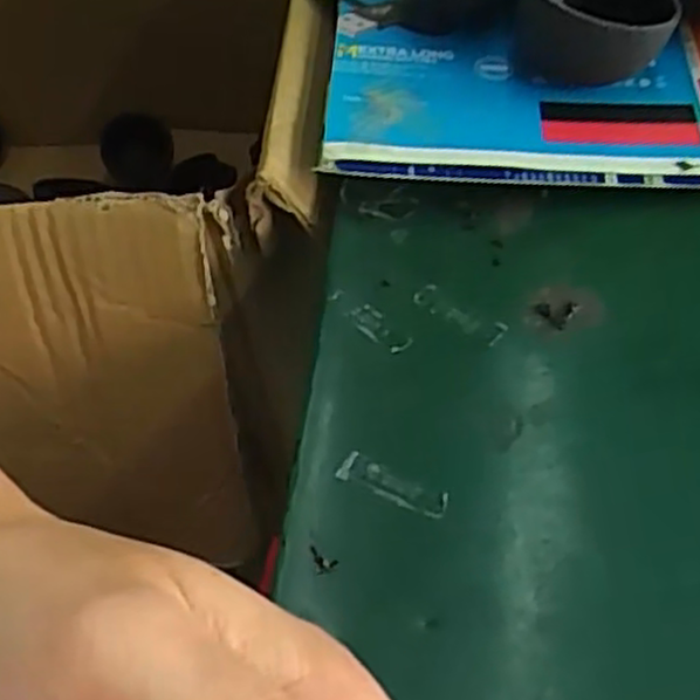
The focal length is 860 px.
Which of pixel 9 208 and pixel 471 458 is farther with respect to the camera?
pixel 9 208

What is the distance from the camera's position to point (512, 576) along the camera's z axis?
9.67 inches

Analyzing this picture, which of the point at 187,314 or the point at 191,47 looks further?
the point at 191,47

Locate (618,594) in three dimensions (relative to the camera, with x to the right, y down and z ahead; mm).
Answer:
(76, 69, 241)

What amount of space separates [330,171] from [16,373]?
0.16m

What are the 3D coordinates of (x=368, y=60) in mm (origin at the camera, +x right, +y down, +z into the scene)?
(8, -121, 367)

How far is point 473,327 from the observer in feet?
0.99

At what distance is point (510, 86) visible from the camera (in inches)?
14.05

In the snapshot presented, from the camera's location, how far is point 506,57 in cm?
36.6

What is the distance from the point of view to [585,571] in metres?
0.25

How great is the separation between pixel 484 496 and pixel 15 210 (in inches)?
8.13

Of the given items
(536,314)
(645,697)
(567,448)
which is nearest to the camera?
(645,697)

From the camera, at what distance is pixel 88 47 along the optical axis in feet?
2.28

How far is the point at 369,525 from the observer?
0.26 metres

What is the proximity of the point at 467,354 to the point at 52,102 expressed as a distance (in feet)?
1.89

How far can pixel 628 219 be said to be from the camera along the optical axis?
1.039 ft

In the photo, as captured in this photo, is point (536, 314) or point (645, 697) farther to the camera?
point (536, 314)

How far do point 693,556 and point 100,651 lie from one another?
0.18m

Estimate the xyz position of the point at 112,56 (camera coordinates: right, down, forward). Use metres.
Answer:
(-0.189, -0.233, 0.697)

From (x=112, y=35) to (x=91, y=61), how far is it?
0.04 metres

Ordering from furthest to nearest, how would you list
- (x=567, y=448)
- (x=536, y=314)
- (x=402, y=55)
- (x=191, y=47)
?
(x=191, y=47) → (x=402, y=55) → (x=536, y=314) → (x=567, y=448)

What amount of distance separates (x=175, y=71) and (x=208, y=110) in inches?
1.55

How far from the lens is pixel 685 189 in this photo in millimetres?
322
